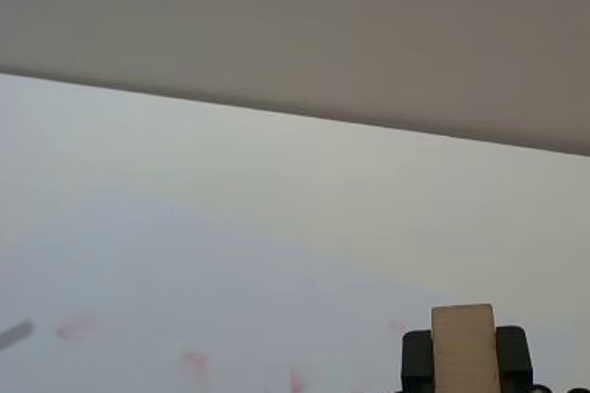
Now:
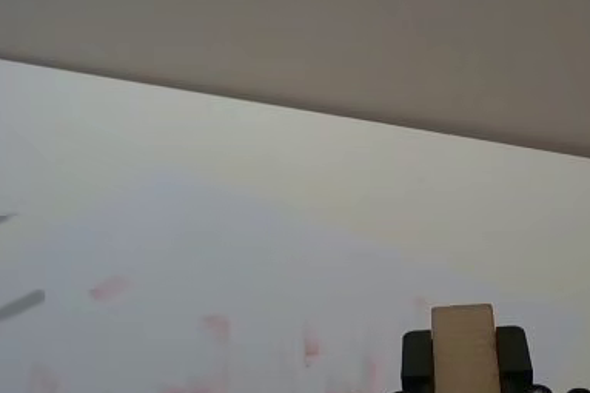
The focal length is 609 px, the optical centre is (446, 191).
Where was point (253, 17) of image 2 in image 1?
[230, 16]
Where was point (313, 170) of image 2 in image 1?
[299, 180]
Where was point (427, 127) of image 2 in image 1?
[421, 128]
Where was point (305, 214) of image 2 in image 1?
[292, 231]
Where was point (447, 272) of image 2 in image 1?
[448, 291]
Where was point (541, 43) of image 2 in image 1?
[542, 35]
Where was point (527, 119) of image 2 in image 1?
[529, 117]
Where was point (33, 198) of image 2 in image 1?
out of view
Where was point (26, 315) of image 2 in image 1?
out of view
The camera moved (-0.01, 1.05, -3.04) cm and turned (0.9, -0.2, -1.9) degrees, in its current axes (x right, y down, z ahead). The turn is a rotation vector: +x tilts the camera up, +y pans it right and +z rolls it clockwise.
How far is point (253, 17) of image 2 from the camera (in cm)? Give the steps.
Same point in image 1: (230, 16)
Lens distortion: small
Without the rotation = (230, 16) rotated by (-0.9, 0.2, 1.9) degrees = (239, 20)
Parallax in x = 239 - 253 = -14 px
Pixels from centre = 239 - 446 = -207 px
Depth = (focal length × move right - pixels from centre × move ahead) / parallax = (609 × (-0.01) - (-207) × (-3.04)) / (-14) = (-6.09 - 629.28) / (-14) = -635.37 / (-14) = 45.4 cm
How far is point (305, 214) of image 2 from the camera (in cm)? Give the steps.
Same point in image 1: (292, 231)
Lens distortion: small
Without the rotation = (292, 231) rotated by (-0.9, 0.2, 1.9) degrees = (293, 235)
Parallax in y = 235 - 214 = 21 px
Pixels from centre = 235 - 191 = 44 px
Depth = (focal length × move down - pixels from centre × move ahead) / parallax = (609 × 1.05 - 44 × (-3.04)) / 21 = (639.45 - (-133.76)) / 21 = 773.21 / 21 = 36.8 cm
